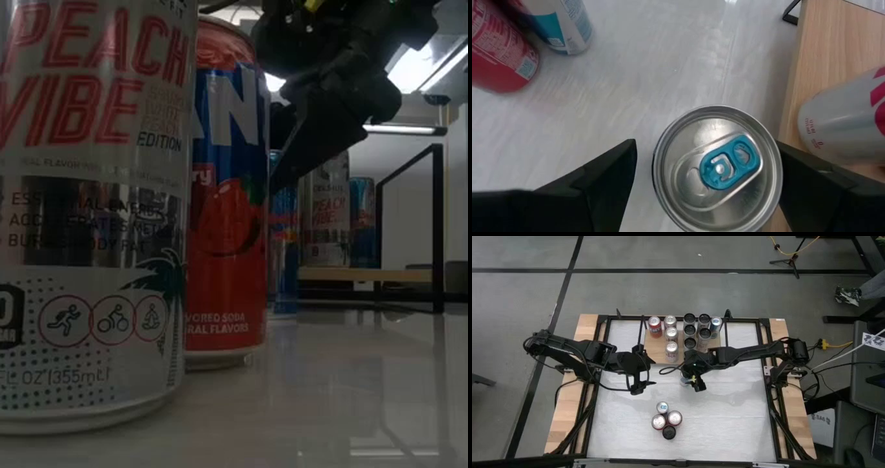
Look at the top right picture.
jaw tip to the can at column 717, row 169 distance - 1.0 in
